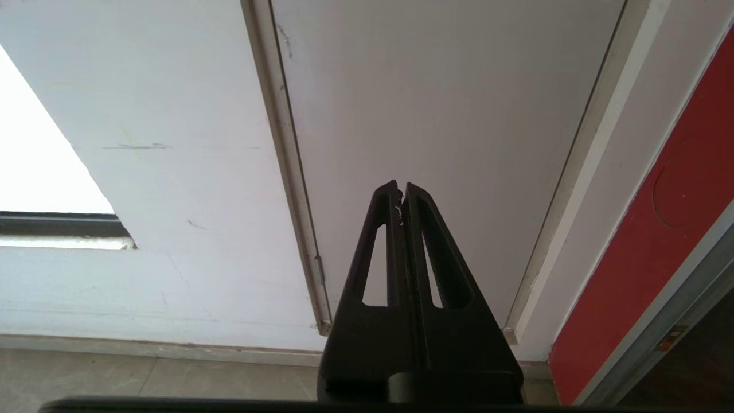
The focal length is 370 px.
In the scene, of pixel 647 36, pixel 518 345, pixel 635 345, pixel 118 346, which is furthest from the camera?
pixel 118 346

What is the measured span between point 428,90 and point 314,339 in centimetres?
83.2

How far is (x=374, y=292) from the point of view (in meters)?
0.944

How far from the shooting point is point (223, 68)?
0.594 metres

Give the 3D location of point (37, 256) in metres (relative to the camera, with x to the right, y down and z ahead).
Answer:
(-0.864, 0.125, 0.991)

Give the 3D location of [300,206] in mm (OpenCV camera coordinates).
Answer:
(-142, -8, 819)

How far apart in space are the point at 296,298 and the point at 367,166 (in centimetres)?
46.0

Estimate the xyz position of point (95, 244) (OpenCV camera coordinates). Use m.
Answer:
(-0.678, 0.088, 0.941)

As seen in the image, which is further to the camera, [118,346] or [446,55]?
[118,346]

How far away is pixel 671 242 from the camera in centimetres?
59.0

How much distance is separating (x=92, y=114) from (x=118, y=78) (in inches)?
4.13

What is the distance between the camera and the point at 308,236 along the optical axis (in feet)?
2.888

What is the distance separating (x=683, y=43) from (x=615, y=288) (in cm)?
44.7

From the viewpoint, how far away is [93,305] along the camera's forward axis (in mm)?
1135

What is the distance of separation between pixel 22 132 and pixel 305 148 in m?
0.633

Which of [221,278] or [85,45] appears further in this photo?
[221,278]

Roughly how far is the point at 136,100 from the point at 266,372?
0.932 metres

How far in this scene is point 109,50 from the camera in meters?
0.592

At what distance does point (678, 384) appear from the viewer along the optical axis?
777 mm

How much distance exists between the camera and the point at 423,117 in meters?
0.653

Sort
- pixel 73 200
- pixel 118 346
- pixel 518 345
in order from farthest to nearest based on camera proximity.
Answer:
pixel 118 346 > pixel 518 345 > pixel 73 200

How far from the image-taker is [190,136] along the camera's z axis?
2.249 ft

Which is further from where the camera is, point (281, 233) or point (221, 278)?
point (221, 278)
